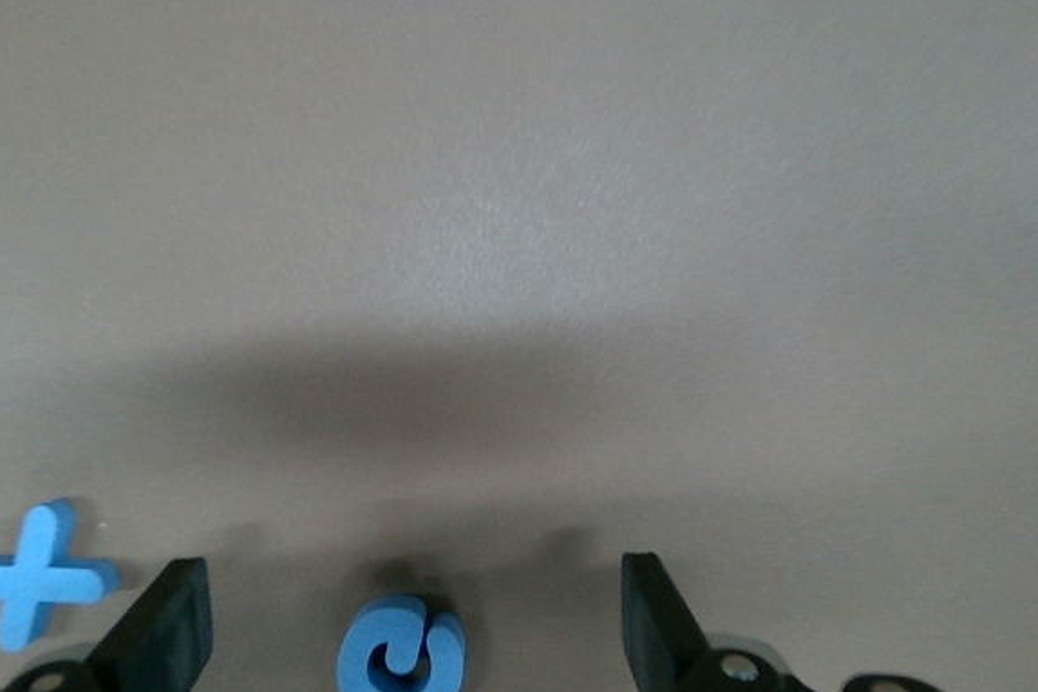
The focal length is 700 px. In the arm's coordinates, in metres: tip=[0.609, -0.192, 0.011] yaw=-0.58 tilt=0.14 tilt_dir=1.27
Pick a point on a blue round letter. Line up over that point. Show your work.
Blue round letter: pixel (400, 663)
Spot straight below the gripper: (422, 548)
Error right in the picture ≈ -0.004 m
Error up in the picture ≈ -0.022 m
Picture right, in the arm's axes = (cos(yaw), sin(yaw)) = (cos(-0.58), sin(-0.58)) = (0.836, -0.548)
Picture up, in the arm's axes = (-sin(yaw), cos(yaw)) = (0.548, 0.836)
Move = error right × picture right + error up × picture up = -0.004 × (0.836, -0.548) + (-0.022) × (0.548, 0.836) = (-0.015, -0.016) m
New position = tip + move = (0.609, -0.192) + (-0.015, -0.016) = (0.594, -0.208) m
Length of the move = √((-0.015)² + (-0.016)²) = 0.022 m
Lined up already (within 0.02 m)? 0.022 ≥ 0.02, so no
